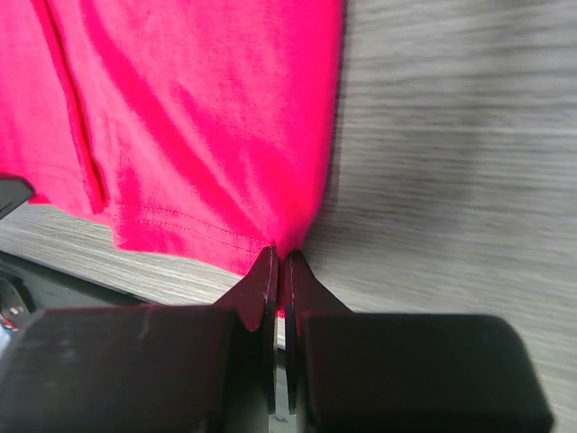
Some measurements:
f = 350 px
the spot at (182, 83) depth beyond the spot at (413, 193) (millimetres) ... 22
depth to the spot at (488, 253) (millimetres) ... 112
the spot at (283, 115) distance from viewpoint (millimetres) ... 121
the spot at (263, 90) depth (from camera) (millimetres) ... 121
